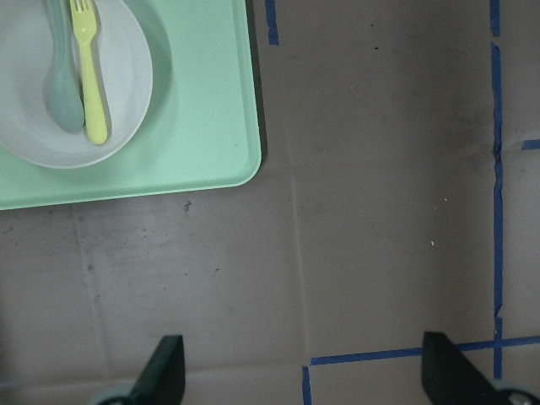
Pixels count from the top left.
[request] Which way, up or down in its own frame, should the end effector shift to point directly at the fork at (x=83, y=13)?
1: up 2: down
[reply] 1
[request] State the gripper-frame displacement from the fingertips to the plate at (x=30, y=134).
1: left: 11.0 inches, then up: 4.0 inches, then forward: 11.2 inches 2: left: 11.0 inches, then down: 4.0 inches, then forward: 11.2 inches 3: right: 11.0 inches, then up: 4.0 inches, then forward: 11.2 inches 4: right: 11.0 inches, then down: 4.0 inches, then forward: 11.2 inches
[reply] 1
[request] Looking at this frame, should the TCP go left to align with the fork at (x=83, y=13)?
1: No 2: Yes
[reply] 2
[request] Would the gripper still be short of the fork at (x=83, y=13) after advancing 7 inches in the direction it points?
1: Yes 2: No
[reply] 1
